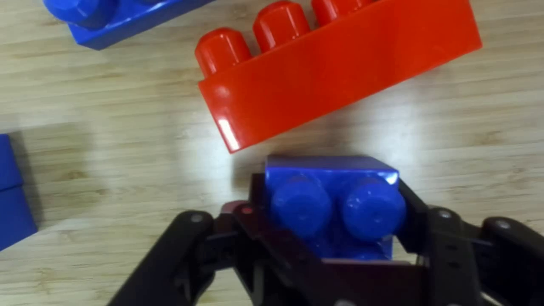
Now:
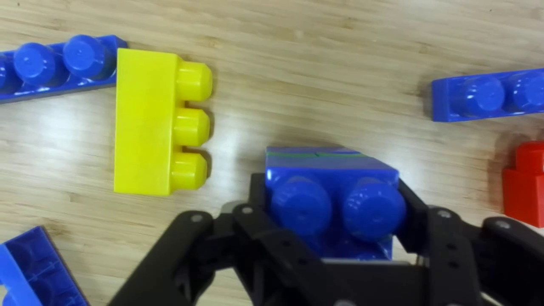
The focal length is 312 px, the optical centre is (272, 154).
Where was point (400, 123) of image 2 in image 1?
[55, 66]
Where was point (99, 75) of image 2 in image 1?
out of view
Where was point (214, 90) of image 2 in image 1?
out of view
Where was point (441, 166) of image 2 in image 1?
[132, 107]
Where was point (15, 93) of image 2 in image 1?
out of view
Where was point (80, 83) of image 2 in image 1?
out of view
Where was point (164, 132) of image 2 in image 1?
out of view
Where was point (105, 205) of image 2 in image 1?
out of view
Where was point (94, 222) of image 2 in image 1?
out of view
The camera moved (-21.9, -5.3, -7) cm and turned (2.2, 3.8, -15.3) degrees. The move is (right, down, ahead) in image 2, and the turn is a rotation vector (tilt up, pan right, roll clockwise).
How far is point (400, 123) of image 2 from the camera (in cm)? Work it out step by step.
Same point in image 1: (55, 66)
Lens distortion: small
Without the rotation = (55, 66) rotated by (-2.2, -3.8, 15.3) degrees = (57, 16)
Disparity in x = 57 - 400 = -343 px
Pixels from centre = 57 - 272 = -215 px
Depth = (focal length * move right - pixels from centre * move ahead) / disparity = (312 * (-21.9) - (-215) * (-7)) / (-343) = (-6832.8 - 1505) / (-343) = -8337.8 / (-343) = 24.3 cm
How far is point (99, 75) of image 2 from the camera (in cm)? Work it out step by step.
Same point in image 1: out of view, so can't triangulate
Estimated depth ≈ 20.5 cm
